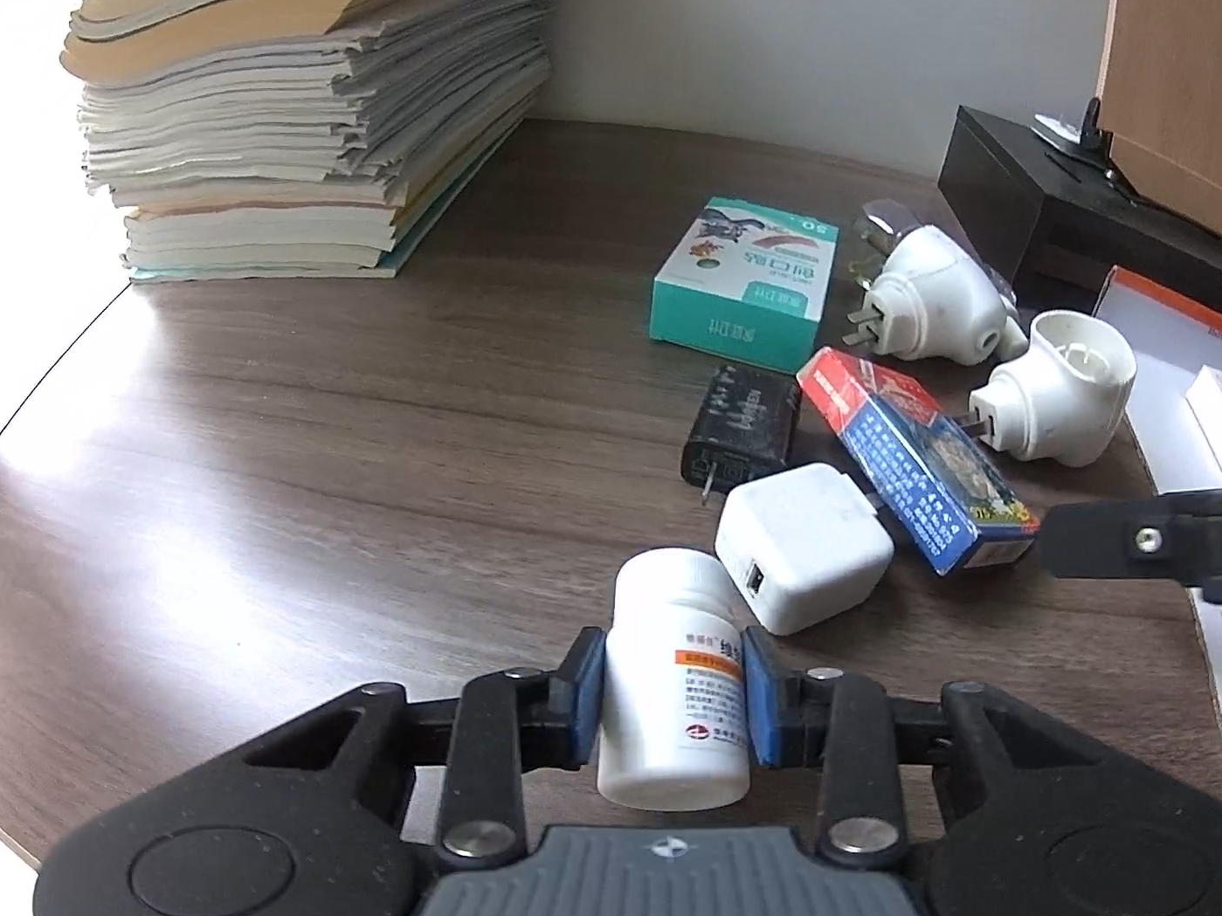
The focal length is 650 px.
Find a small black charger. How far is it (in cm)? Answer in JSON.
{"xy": [742, 432], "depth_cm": 21.7}
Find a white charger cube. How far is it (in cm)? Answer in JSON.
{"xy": [805, 551], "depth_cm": 18.0}
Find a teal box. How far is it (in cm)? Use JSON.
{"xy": [742, 286], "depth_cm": 26.2}
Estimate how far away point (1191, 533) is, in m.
0.10
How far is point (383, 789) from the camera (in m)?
0.07
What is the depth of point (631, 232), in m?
0.35
